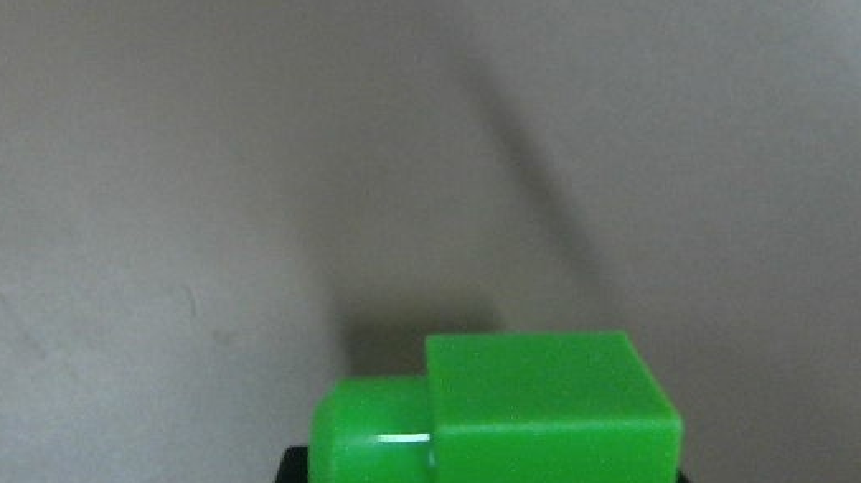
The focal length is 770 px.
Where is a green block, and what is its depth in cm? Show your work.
Pixel: (525, 459)
Edges: (310, 468), (677, 468)
Size in pixels = 677 − 310 = 367 px
Real size ≈ 5.5 cm
Distance from the camera = focal length × real size ÷ size in pixels = 770 × 5.5 ÷ 367 = 11.5 cm
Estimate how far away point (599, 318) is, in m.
0.17
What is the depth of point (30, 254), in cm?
15.4
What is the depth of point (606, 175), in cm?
16.1
